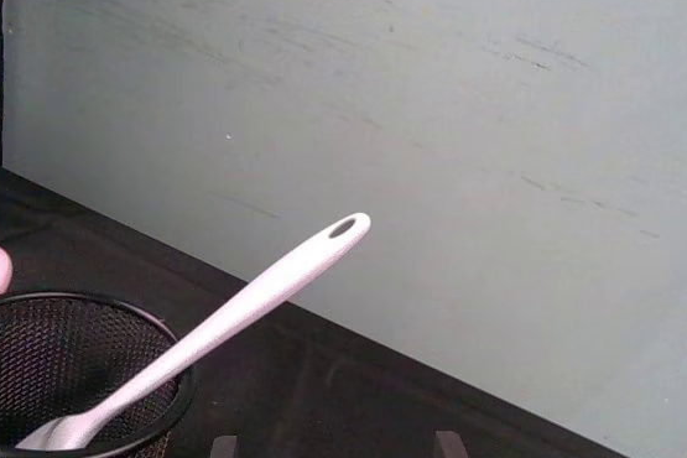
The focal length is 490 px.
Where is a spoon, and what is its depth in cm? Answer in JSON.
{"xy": [255, 295], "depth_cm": 17.7}
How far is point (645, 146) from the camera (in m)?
0.576
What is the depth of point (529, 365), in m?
0.718
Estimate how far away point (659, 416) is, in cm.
68.5
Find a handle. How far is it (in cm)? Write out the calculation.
Pixel: (321, 251)
Edges: (92, 423), (367, 216)
Span in the image = √((367 - 92)² + (423 - 216)²) = 344 px
Actual span ≈ 12.8 cm
Distance from the camera = focal length × actual span / span in the image = 490 × 12.8 / 344 = 18.2 cm
